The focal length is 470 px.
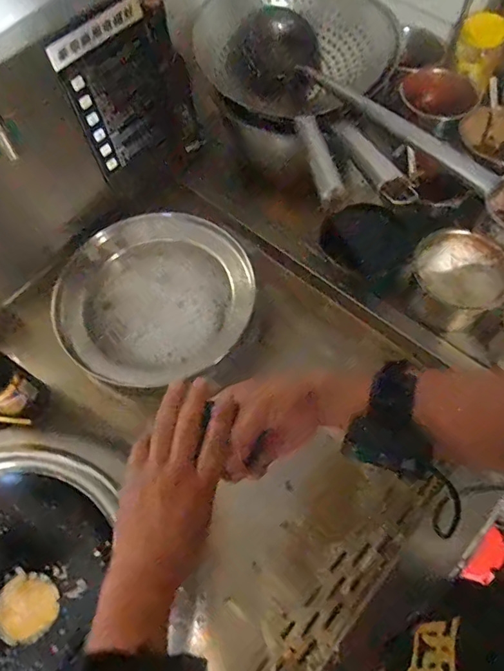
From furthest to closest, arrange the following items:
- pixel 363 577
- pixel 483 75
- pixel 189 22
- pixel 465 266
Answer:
1. pixel 483 75
2. pixel 189 22
3. pixel 465 266
4. pixel 363 577

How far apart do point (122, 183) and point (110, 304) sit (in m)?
0.207

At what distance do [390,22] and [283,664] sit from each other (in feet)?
3.118

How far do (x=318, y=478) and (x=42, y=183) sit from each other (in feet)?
2.037

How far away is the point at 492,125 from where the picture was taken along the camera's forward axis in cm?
84.7

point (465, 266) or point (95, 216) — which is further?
point (95, 216)

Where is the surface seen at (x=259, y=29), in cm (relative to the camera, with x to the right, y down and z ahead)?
(1.2, -51.4, 79.2)

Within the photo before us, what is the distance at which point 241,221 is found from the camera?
2.725ft

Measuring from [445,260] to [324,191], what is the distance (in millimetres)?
307

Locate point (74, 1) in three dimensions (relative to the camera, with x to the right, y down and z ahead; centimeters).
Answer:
(-23.0, -43.4, 61.1)

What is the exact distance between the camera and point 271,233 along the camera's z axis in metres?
0.814

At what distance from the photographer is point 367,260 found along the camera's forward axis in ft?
2.445

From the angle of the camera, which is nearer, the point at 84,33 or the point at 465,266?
the point at 84,33

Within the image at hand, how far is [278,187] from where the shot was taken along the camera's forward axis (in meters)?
0.797

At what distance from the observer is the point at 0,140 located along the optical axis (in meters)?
0.576

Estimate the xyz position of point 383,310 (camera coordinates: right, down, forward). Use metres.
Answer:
(0.204, -0.040, 0.732)

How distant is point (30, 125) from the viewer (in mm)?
700

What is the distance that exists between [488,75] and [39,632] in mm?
1136

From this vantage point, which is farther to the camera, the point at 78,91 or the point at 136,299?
the point at 136,299

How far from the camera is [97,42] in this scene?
63.7cm

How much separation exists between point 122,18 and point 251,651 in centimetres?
83.9

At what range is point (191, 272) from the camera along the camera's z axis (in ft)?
2.698

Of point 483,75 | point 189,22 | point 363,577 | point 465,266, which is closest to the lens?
point 363,577
